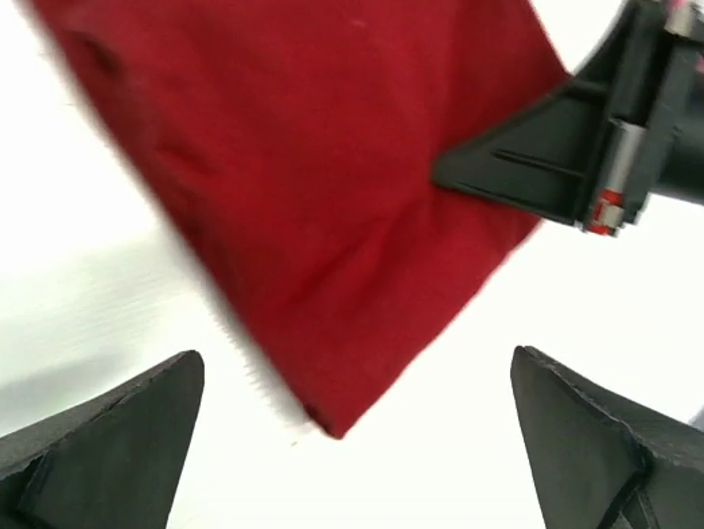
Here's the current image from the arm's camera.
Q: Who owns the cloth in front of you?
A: I can't tell who owns it from the picture.
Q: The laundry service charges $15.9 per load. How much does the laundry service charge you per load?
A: $15.9 per load
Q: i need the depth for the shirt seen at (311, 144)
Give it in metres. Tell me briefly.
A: Maybe 0.226m.
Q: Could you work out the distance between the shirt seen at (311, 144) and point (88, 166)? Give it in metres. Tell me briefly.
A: About 0.085m.
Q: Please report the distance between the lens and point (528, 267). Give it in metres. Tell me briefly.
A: I'd estimate 0.346m.
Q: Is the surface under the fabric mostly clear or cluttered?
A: Mostly clear
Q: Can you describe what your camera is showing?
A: A piece of red fabric lies on a white surface, with another black gripper touching it and two dark gripper fingers at the lower edges of the view.
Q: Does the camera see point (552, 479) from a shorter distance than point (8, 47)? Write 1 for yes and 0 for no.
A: 1
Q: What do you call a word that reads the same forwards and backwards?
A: It is called a palindrome.
